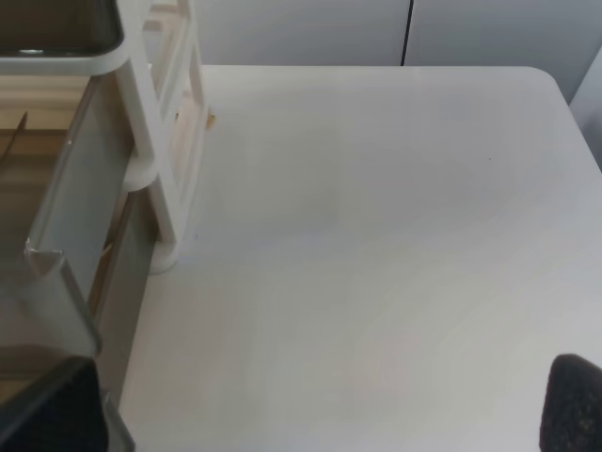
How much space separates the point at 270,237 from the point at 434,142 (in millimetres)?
197

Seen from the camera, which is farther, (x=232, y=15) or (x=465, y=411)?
(x=232, y=15)

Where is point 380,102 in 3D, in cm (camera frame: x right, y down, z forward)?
(8.0, -12.9, 59.5)

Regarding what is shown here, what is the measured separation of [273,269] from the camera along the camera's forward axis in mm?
457

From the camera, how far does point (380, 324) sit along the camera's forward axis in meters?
0.429

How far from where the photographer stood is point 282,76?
61.6cm

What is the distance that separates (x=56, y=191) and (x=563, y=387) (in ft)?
0.736

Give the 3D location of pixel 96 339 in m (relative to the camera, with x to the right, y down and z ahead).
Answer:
(-0.104, 0.056, 0.290)

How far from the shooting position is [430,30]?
0.695m

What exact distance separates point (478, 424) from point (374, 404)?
0.069 m

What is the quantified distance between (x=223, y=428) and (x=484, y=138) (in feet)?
1.212

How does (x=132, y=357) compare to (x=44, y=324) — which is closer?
(x=44, y=324)

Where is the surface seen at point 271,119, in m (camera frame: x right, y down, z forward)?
(-0.032, -0.108, 0.571)

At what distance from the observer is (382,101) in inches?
23.48

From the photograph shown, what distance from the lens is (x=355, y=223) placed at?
49.1 centimetres

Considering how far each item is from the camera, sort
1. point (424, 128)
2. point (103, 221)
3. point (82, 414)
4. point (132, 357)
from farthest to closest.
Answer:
point (424, 128)
point (132, 357)
point (103, 221)
point (82, 414)

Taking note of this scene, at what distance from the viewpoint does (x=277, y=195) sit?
50.7cm

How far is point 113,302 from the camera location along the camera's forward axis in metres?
0.346

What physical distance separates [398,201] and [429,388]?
0.173m

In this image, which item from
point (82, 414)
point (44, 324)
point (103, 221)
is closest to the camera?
point (82, 414)

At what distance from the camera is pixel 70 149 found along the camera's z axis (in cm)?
27.8

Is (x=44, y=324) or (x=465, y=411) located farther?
(x=465, y=411)

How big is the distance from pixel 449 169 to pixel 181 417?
0.322 meters
